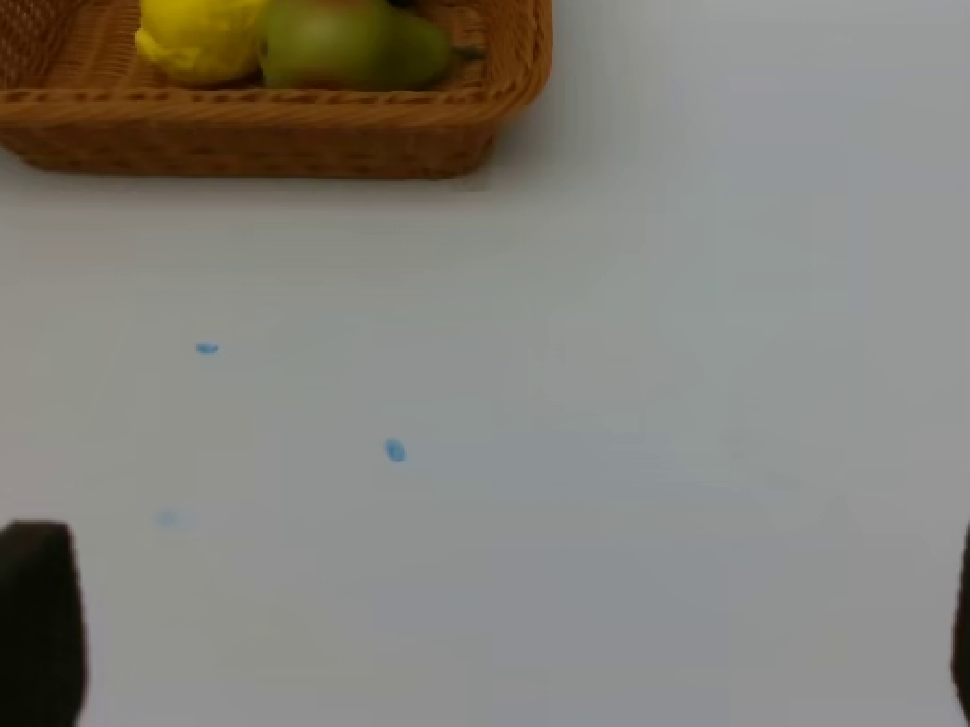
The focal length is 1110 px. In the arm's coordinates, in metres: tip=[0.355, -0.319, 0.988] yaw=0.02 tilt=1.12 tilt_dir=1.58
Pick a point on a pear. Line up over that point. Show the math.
Pear: pixel (347, 34)
Spot straight below the gripper: below the picture
Gap right in the picture ≈ -0.065 m
Gap up in the picture ≈ 0.369 m
Picture right, in the arm's axes = (cos(yaw), sin(yaw)) = (cos(0.02), sin(0.02)) = (1.000, 0.020)
Picture up, in the arm's axes = (-sin(yaw), cos(yaw)) = (-0.020, 1.000)
Move = gap right × picture right + gap up × picture up = -0.065 × (1.000, 0.020) + 0.369 × (-0.020, 1.000) = (-0.072, 0.368) m
Target = tip + move = (0.355, -0.319) + (-0.072, 0.368) = (0.283, 0.049) m
Length of the move = √((-0.072)² + 0.368²) = 0.375 m
Lined up already (within 0.02 m)? 0.375 ≥ 0.02, so no
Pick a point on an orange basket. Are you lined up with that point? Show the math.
Orange basket: pixel (232, 135)
Spot straight below the gripper: below the picture
Gap right in the picture ≈ -0.118 m
Gap up in the picture ≈ 0.341 m
Picture right, in the arm's axes = (cos(yaw), sin(yaw)) = (cos(0.02), sin(0.02)) = (1.000, 0.020)
Picture up, in the arm's axes = (-sin(yaw), cos(yaw)) = (-0.020, 1.000)
Move = gap right × picture right + gap up × picture up = -0.118 × (1.000, 0.020) + 0.341 × (-0.020, 1.000) = (-0.125, 0.339) m
Target = tip + move = (0.355, -0.319) + (-0.125, 0.339) = (0.230, 0.020) m
Length of the move = √((-0.125)² + 0.339²) = 0.361 m
Lined up (within 0.02 m)? 0.361 ≥ 0.02, so no
